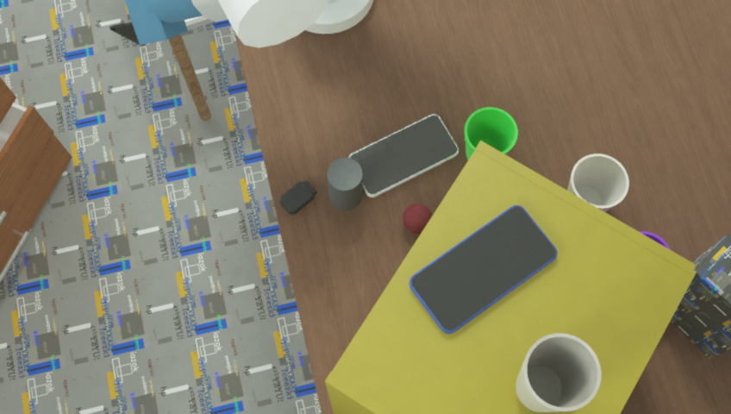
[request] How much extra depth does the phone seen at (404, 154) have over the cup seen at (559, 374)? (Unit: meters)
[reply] 0.4 m.
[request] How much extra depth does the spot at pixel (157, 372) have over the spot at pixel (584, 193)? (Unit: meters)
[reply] 0.8 m.
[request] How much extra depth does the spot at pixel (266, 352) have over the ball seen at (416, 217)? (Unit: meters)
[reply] 0.9 m.
